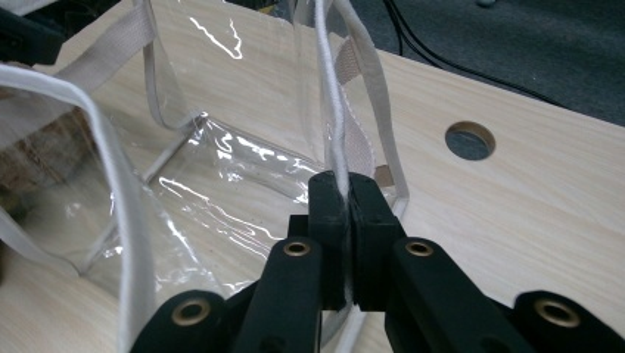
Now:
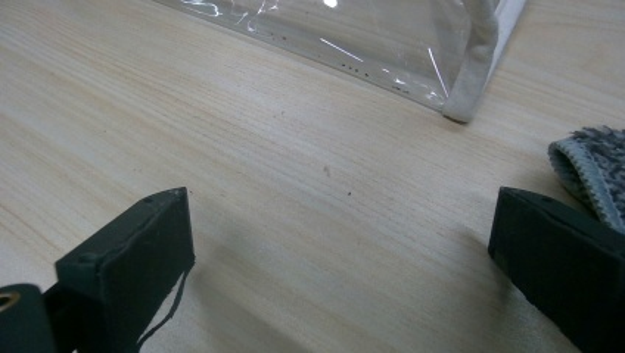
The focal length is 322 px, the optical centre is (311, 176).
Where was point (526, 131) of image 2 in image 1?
out of view
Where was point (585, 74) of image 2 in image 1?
out of view
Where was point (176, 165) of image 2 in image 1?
out of view
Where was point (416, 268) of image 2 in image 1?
out of view
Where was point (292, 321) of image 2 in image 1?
out of view
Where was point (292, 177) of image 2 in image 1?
out of view
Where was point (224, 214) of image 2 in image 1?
out of view
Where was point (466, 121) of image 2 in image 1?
out of view
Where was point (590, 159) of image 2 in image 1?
out of view
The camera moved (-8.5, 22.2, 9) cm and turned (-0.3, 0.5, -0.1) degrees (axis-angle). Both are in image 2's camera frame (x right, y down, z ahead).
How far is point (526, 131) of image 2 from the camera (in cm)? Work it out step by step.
Same point in image 1: out of view, so can't triangulate
Estimated depth ≈ 11.8 cm
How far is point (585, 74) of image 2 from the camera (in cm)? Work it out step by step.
Same point in image 1: out of view, so can't triangulate
Estimated depth ≈ 12.9 cm
